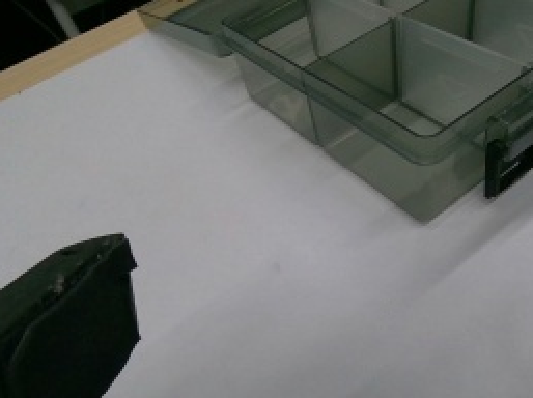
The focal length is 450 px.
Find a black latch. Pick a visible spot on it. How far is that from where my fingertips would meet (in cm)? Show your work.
Where the fingertips would meet: at (359, 278), depth ≈ 11.4 cm
Black latch: at (517, 127), depth ≈ 14.6 cm
Forward = object depth - fingertip depth = 14.6 - 11.4 = 3.2 cm
Right of the fingertips ≈ 5.4 cm
Down from the fingertips ≈ -4.7 cm
Distance = √(forward² + right² + down²) = √(3.2² + 5.4² + (-4.7)²) = 7.8 cm
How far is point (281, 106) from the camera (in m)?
0.21
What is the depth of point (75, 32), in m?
1.37
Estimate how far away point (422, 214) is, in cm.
16.4
